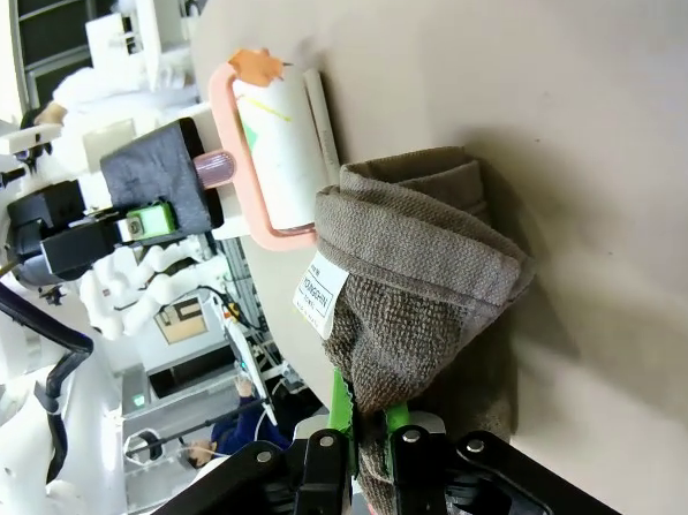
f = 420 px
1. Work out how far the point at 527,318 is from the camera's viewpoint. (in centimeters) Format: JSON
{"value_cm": 17.6}
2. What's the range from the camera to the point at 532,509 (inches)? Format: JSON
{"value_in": 2.8}
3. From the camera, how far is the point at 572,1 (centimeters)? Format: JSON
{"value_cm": 10.4}
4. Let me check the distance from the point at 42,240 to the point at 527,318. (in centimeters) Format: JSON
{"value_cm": 36.8}
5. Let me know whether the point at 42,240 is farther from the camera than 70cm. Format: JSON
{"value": false}
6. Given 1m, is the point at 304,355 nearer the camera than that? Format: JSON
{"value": true}
